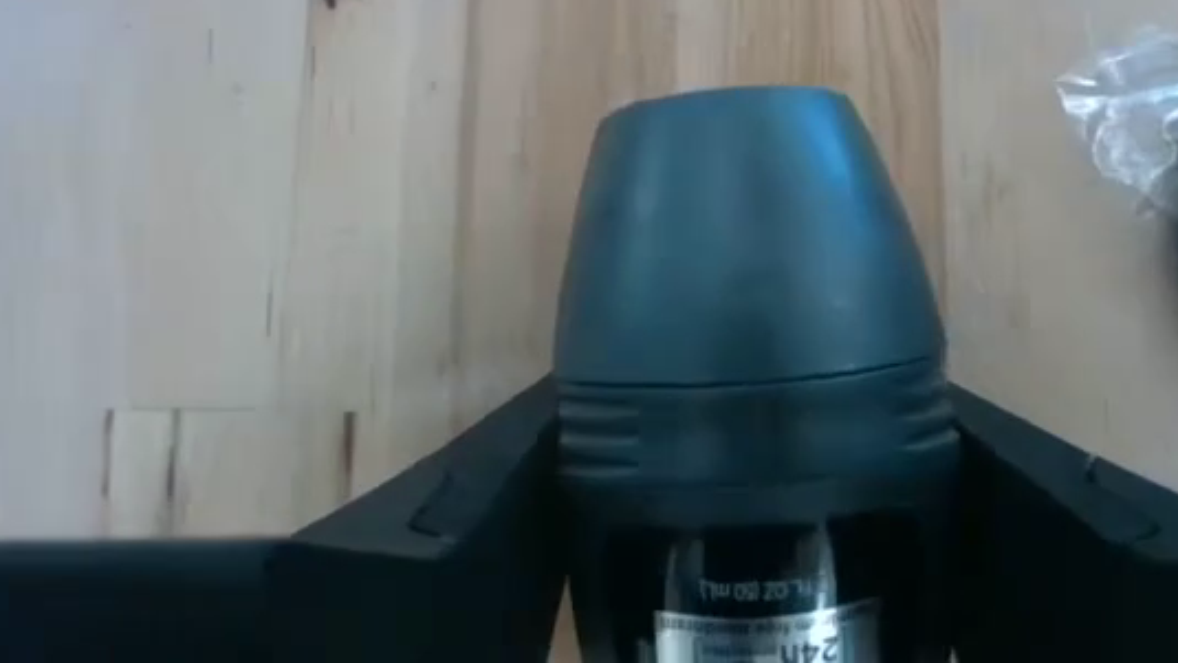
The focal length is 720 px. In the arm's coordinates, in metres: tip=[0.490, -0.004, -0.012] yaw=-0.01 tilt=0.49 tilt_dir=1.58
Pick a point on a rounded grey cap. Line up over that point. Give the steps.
Rounded grey cap: pixel (745, 247)
Spot straight below the gripper: (748, 397)
Error right in the picture ≈ -0.003 m
Error up in the picture ≈ 0.017 m
Picture right, in the arm's axes = (cos(yaw), sin(yaw)) = (cos(-0.01), sin(-0.01)) = (1.000, -0.010)
Picture up, in the arm's axes = (-sin(yaw), cos(yaw)) = (0.010, 1.000)
Move = error right × picture right + error up × picture up = -0.003 × (1.000, -0.010) + 0.017 × (0.010, 1.000) = (-0.003, 0.017) m
New position = tip + move = (0.490, -0.004) + (-0.003, 0.017) = (0.487, 0.013) m
Length of the move = √((-0.003)² + 0.017²) = 0.017 m
Already lined up (within 0.02 m)? 0.017 < 0.02, so yes
